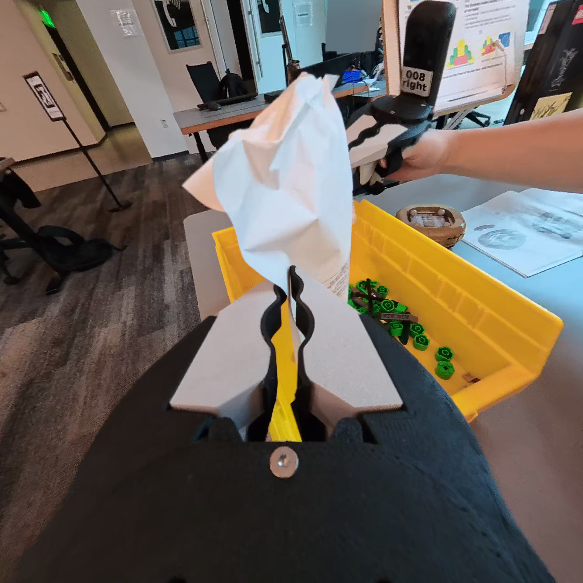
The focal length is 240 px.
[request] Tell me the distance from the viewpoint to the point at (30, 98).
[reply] about 4.5 m
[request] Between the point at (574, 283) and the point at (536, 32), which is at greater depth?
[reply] the point at (536, 32)
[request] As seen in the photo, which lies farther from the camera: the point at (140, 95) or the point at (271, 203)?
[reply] the point at (140, 95)
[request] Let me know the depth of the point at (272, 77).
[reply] about 3.5 m
